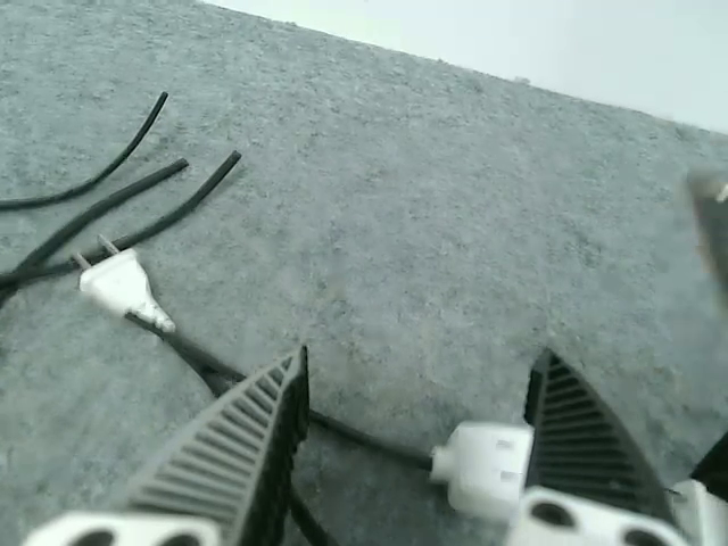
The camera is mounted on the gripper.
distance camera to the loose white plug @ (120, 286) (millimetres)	182
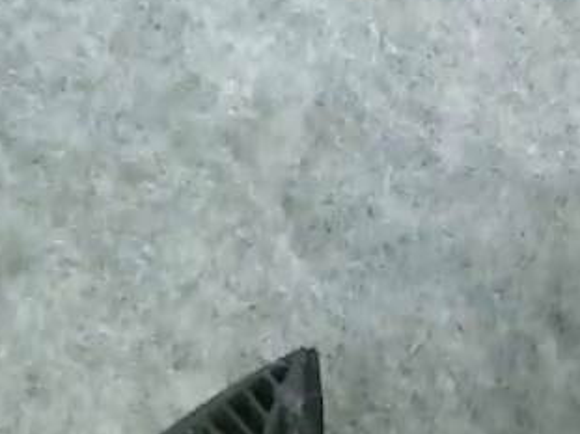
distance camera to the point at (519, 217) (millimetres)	177
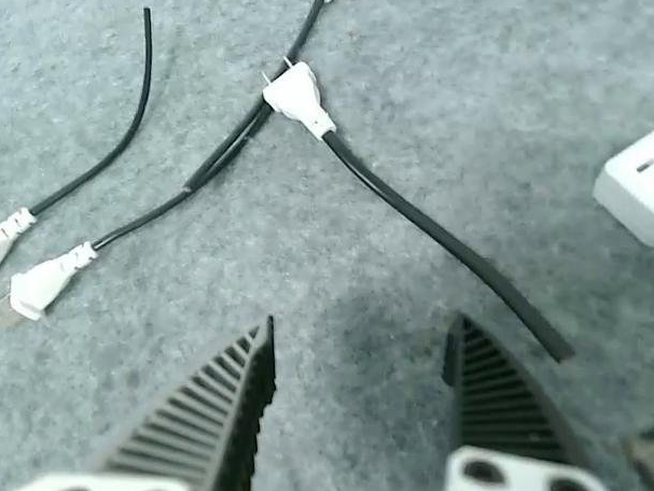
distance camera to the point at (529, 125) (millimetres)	170
